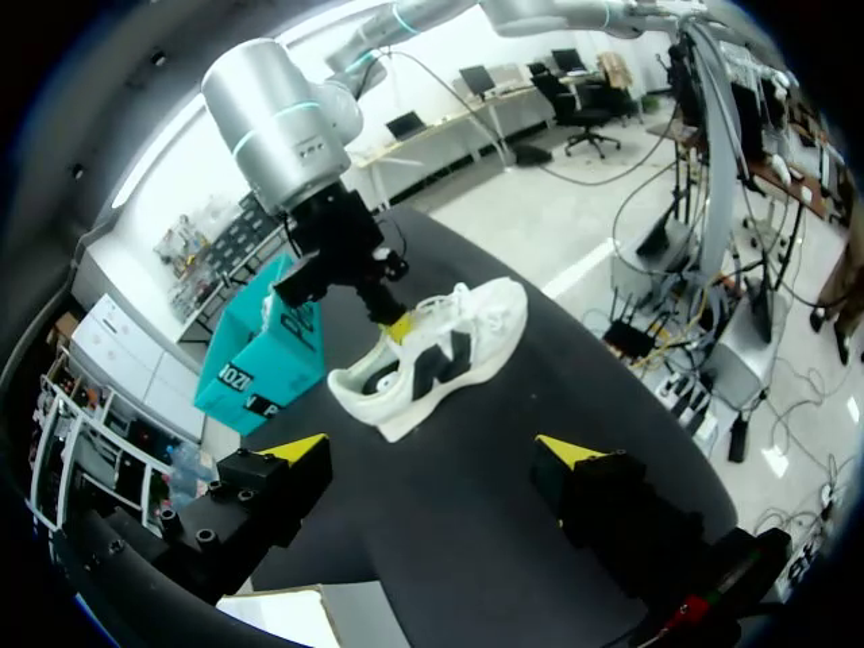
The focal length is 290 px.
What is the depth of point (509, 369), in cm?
36.7
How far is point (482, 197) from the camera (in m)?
2.415
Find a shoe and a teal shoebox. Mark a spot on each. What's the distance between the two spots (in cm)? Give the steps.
Shoe: pixel (466, 334), depth: about 34.4 cm
Teal shoebox: pixel (262, 363), depth: about 45.0 cm
Offset across the image: about 35.4 cm
Depth offset = 45.0 - 34.4 = 10.6 cm
Distance = sqrt(offset across the image^2 + depth offset^2) = sqrt(35.4^2 + 10.6^2) = 37.0 cm
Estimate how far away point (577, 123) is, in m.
2.026
